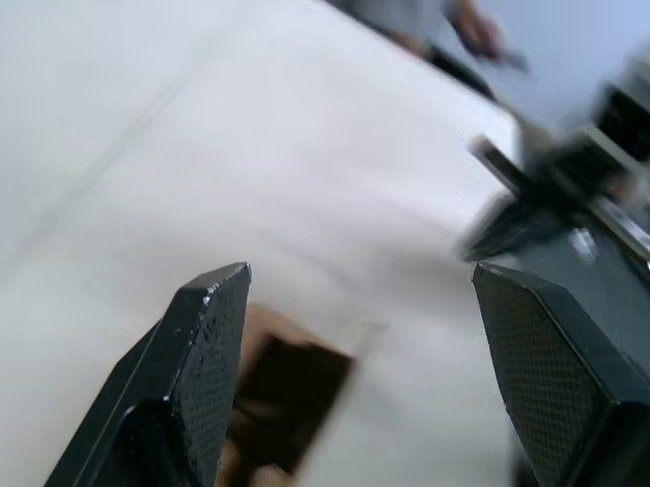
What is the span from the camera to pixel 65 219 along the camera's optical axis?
23.6 cm

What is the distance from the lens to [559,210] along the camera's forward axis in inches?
9.08

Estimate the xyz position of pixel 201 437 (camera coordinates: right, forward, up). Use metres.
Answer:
(-0.020, 0.066, -0.031)

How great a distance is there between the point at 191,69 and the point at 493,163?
248 millimetres

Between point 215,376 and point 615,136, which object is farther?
point 615,136

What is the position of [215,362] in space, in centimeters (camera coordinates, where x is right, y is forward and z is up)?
(-1.9, 7.2, -2.1)

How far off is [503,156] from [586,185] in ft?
0.15

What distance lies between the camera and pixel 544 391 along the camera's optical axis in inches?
2.73

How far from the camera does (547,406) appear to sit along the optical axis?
6.8 centimetres

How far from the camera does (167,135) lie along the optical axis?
29.3cm

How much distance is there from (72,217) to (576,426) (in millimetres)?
261

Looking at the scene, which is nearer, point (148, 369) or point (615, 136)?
point (148, 369)

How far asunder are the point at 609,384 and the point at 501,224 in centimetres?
20.1

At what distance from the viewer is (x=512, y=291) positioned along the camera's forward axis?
0.08m

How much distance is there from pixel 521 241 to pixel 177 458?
0.765ft

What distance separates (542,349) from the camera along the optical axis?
0.231 ft

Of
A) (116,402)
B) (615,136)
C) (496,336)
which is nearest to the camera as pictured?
(116,402)

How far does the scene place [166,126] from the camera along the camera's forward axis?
11.61 inches

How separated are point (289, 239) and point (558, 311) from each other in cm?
23.4

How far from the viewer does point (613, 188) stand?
8.63 inches

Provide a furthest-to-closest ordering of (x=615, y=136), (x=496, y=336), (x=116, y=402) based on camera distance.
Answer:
(x=615, y=136) > (x=496, y=336) > (x=116, y=402)

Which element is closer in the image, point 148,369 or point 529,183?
point 148,369

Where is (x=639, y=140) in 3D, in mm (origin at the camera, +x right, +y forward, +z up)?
(158, 204, 52)
